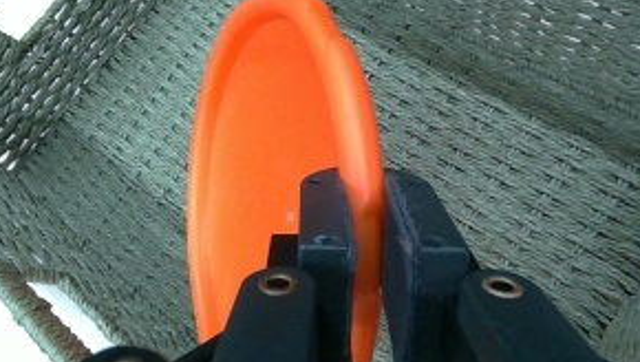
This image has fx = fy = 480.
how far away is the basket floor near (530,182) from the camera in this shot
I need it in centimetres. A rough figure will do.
Roughly 27 cm.

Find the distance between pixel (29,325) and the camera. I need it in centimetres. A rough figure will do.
It's about 19 cm away.

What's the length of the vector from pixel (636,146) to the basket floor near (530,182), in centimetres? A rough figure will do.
They're about 6 cm apart.

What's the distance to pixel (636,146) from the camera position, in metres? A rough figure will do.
0.26 m.

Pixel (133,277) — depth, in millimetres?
311 mm or so.

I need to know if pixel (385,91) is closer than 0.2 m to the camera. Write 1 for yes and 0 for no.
0

